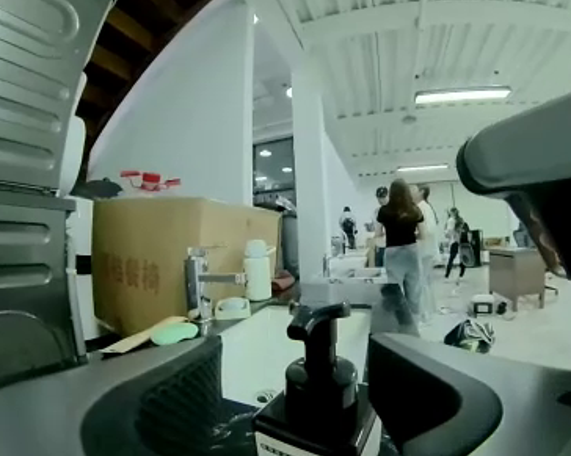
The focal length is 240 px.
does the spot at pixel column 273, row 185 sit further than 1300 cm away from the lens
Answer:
no
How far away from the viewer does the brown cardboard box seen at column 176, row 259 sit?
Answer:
59.7 cm
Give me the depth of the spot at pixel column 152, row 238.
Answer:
62.9 cm
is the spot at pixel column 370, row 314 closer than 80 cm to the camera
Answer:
yes
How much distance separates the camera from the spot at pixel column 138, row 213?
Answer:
65.5 cm
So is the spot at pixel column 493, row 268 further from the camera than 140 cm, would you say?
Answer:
yes
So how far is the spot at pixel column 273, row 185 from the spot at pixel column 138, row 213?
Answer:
547.1 cm
